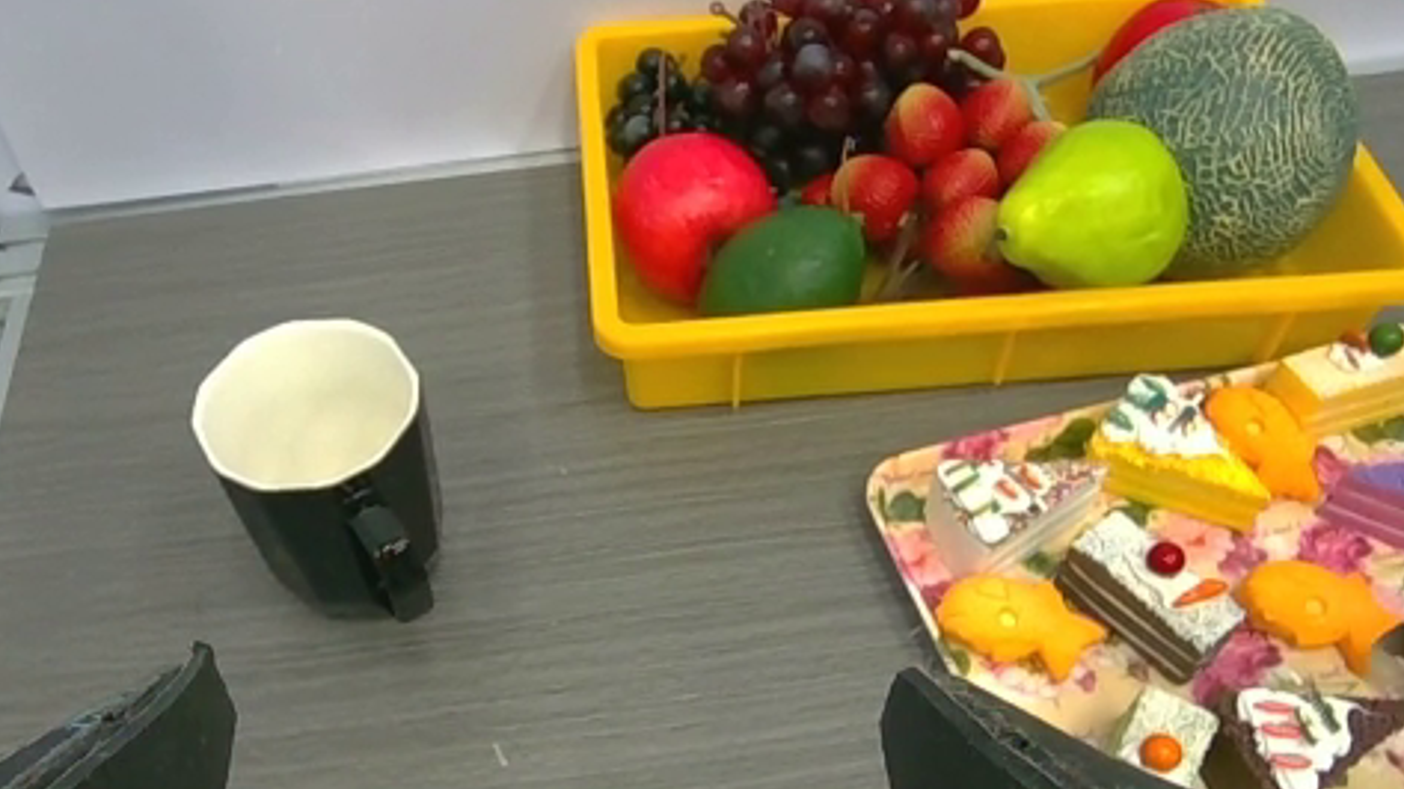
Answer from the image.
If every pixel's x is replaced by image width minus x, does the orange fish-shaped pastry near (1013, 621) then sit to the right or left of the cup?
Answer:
left
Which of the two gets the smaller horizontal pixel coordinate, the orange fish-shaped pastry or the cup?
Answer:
the cup
